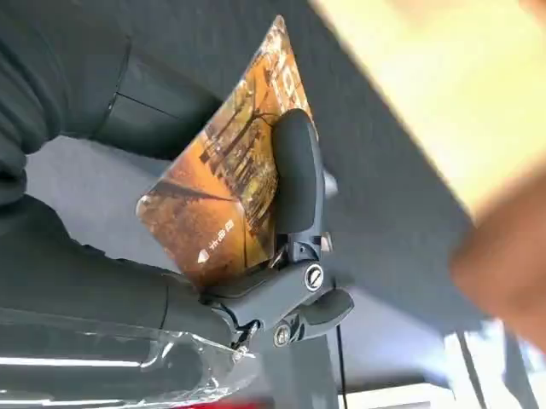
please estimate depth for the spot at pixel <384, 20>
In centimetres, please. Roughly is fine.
About 26 centimeters.
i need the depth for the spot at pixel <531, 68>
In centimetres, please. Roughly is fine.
About 29 centimeters.
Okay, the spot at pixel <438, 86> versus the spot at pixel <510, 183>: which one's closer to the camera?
The spot at pixel <438, 86>.
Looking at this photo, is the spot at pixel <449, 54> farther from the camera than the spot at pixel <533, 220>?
No.
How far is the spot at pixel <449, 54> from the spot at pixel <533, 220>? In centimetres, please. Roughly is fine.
About 23 centimeters.
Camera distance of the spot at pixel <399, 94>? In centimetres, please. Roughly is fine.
About 31 centimeters.
